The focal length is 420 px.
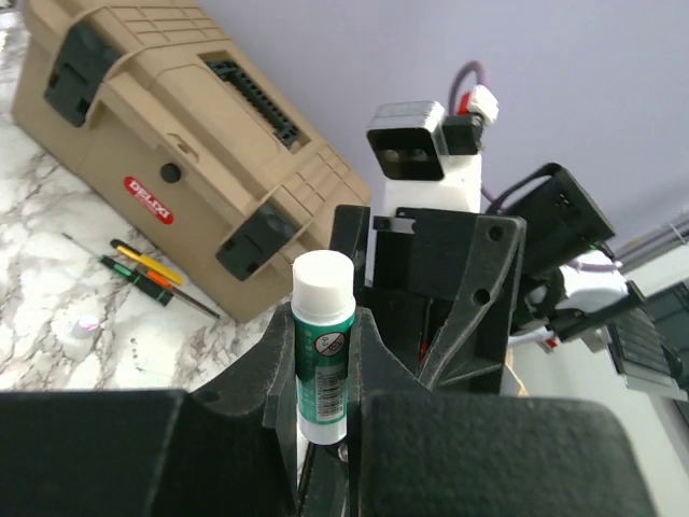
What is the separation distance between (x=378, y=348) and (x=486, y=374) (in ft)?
0.449

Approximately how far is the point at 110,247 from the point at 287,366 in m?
0.540

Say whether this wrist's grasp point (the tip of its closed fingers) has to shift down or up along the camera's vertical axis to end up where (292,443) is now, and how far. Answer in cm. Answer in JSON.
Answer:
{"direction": "down", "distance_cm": 2.0}

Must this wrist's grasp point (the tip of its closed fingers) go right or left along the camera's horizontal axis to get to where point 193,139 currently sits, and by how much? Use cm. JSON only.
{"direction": "left", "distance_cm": 16.8}

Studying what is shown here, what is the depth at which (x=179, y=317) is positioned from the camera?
0.560 meters

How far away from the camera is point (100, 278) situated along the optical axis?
512 millimetres

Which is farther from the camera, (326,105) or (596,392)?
(596,392)

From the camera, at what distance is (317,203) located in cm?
53.2

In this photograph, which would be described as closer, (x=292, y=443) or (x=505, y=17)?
(x=292, y=443)

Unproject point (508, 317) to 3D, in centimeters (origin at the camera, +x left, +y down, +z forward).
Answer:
(-8.1, 2.7, 21.3)

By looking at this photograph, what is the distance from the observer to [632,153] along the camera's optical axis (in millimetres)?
680

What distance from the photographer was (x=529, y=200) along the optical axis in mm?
281

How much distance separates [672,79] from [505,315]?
0.631 metres

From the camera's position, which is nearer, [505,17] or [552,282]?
[552,282]

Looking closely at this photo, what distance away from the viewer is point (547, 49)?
1.995 feet

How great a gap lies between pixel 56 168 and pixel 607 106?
799 mm

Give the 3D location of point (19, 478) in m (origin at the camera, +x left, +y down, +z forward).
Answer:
(0.024, 0.015, 0.030)

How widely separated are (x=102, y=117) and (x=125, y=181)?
0.081 m

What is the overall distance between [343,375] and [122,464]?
0.359 ft

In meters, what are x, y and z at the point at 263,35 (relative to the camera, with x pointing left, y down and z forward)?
(0.132, -0.355, 0.650)

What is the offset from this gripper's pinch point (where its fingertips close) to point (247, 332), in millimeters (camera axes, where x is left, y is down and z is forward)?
(143, 83, 477)

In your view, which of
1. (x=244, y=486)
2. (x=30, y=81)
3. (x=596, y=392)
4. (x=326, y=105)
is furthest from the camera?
(x=596, y=392)

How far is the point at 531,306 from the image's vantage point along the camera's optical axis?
341 mm

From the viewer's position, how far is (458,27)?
607 mm

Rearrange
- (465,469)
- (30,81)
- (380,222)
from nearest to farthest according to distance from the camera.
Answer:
1. (465,469)
2. (380,222)
3. (30,81)

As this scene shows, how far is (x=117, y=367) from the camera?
1.541ft

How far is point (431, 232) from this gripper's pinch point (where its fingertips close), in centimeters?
11.2
